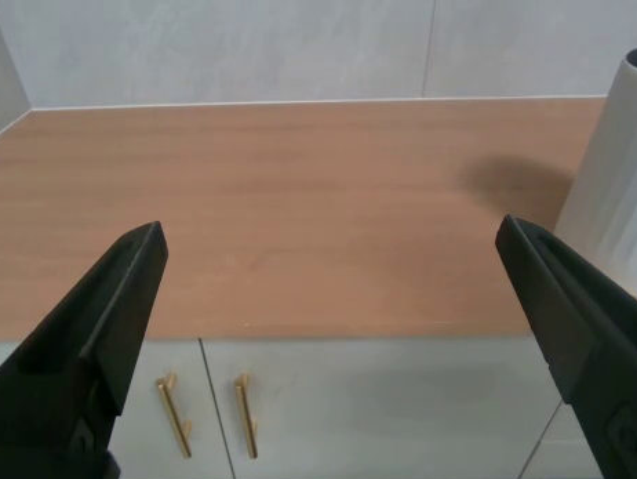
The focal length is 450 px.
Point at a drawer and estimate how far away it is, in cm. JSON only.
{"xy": [379, 412], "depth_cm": 53.7}
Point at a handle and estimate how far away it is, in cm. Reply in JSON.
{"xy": [166, 384], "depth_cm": 48.5}
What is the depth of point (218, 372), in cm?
48.2
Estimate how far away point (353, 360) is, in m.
0.47
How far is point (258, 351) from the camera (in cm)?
45.4
